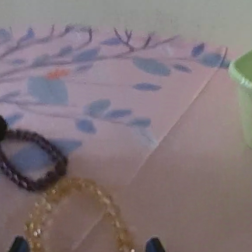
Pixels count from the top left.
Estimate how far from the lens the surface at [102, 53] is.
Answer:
32.1 cm
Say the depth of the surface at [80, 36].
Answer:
37.0 cm
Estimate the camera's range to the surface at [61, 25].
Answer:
39.7 cm
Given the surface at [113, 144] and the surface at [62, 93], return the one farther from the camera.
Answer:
the surface at [62, 93]
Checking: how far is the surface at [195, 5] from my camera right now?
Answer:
29.2 cm
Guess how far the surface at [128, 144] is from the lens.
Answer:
18.7 cm
